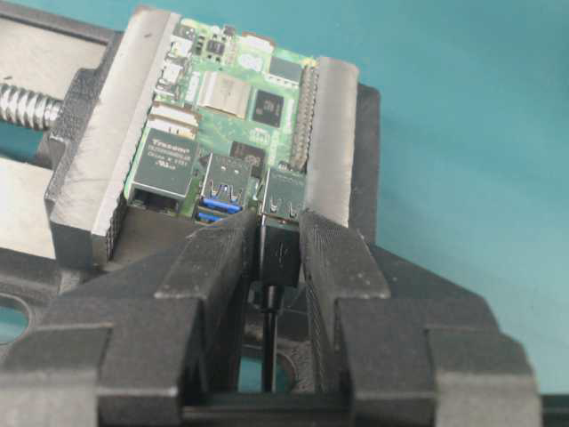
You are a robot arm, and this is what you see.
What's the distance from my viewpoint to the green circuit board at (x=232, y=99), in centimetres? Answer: About 20.4 cm.
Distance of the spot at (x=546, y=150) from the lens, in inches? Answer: About 12.4 in.
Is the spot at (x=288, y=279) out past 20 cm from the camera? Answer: no
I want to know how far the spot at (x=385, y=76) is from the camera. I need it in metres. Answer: Estimated at 0.310 m.
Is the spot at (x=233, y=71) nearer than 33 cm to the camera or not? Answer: yes
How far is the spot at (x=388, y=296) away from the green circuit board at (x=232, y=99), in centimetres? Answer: Somewhere around 13.0 cm.
